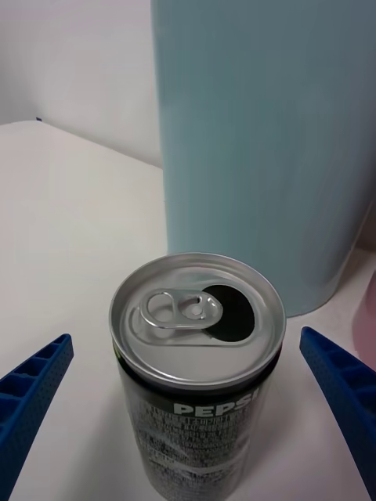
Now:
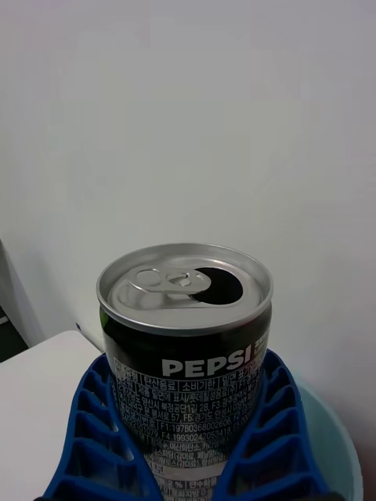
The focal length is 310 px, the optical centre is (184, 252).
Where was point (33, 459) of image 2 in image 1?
out of view
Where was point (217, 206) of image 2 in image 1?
out of view
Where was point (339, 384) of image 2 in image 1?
out of view
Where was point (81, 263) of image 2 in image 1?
out of view
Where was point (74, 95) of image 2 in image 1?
out of view
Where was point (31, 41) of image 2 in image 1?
out of view
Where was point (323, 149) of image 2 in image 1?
out of view
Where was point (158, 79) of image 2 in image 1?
out of view
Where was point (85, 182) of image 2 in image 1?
out of view
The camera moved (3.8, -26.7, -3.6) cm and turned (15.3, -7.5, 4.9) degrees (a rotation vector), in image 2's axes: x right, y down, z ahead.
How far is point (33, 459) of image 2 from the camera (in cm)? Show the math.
Match in image 1: out of view, so can't triangulate
Depth ≈ 46.2 cm
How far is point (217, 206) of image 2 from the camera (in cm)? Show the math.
Match in image 1: out of view, so can't triangulate
Depth ≈ 26.2 cm
